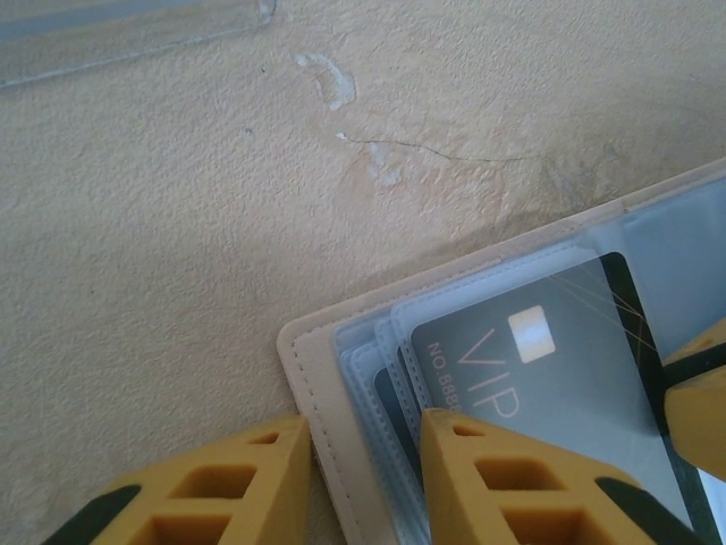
| spatial distance the point at (204, 436) to the pockets at (363, 426) | 3.4 cm |
| spatial distance the black credit card at (567, 363) to the point at (338, 384) | 5.8 cm |
| spatial distance the point at (84, 50) to the point at (685, 514) | 17.4 cm |
| spatial distance the point at (618, 83) to the point at (374, 249) | 9.1 cm |
| the point at (374, 249) distance to camera | 10.3 cm |
| the pockets at (363, 426) camera distance | 9.8 cm |
| closer to camera (the point at (685, 514) vs the point at (84, 50)) | The point at (84, 50) |
